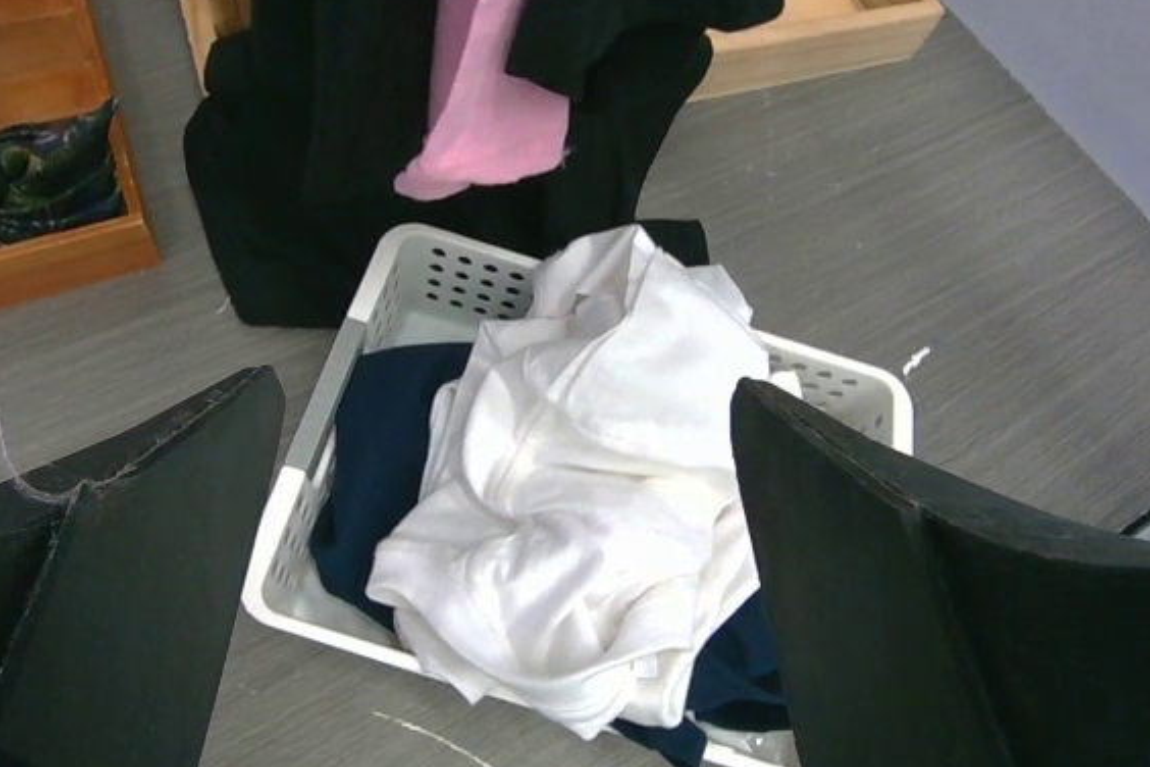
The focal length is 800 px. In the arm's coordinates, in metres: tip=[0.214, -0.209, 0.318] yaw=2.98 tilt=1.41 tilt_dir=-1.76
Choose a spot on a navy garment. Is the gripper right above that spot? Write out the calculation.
Navy garment: at (382, 421)
Where the gripper would land: (433, 591)
Gap right in the picture ~ -0.027 m
Gap up in the picture ~ 0.086 m
Picture right, in the arm's axes = (cos(yaw), sin(yaw)) = (cos(2.98), sin(2.98)) = (-0.987, 0.161)
Picture up, in the arm's axes = (-sin(yaw), cos(yaw)) = (-0.161, -0.987)
Move = gap right * picture right + gap up * picture up = -0.027 * (-0.987, 0.161) + 0.086 * (-0.161, -0.987) = (0.013, -0.089) m
Goal = tip + move = (0.214, -0.209) + (0.013, -0.089) = (0.227, -0.298) m
Length of the move = sqrt(0.013**2 + (-0.089)**2) = 0.090 m
Lined up (within 0.02 m)? 0.090 >= 0.02, so no
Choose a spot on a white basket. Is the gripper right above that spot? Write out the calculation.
White basket: at (431, 282)
Where the gripper would land: (433, 591)
Gap right in the picture ~ -0.007 m
Gap up in the picture ~ 0.181 m
Picture right, in the arm's axes = (cos(yaw), sin(yaw)) = (cos(2.98), sin(2.98)) = (-0.987, 0.161)
Picture up, in the arm's axes = (-sin(yaw), cos(yaw)) = (-0.161, -0.987)
Move = gap right * picture right + gap up * picture up = -0.007 * (-0.987, 0.161) + 0.181 * (-0.161, -0.987) = (-0.022, -0.180) m
Goal = tip + move = (0.214, -0.209) + (-0.022, -0.180) = (0.192, -0.389) m
Length of the move = sqrt((-0.022)**2 + (-0.180)**2) = 0.181 m
Lined up (within 0.02 m)? 0.181 >= 0.02, so no
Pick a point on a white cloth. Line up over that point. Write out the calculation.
White cloth: at (567, 561)
Where the gripper would land: (433, 591)
Gap right in the picture ~ 0.051 m
Gap up in the picture ~ 0.008 m
Picture right, in the arm's axes = (cos(yaw), sin(yaw)) = (cos(2.98), sin(2.98)) = (-0.987, 0.161)
Picture up, in the arm's axes = (-sin(yaw), cos(yaw)) = (-0.161, -0.987)
Move = gap right * picture right + gap up * picture up = 0.051 * (-0.987, 0.161) + 0.008 * (-0.161, -0.987) = (-0.052, 0.000) m
Goal = tip + move = (0.214, -0.209) + (-0.052, 0.000) = (0.162, -0.209) m
Length of the move = sqrt((-0.052)**2 + 0.000**2) = 0.052 m
Already lined up (within 0.02 m)? 0.052 >= 0.02, so no
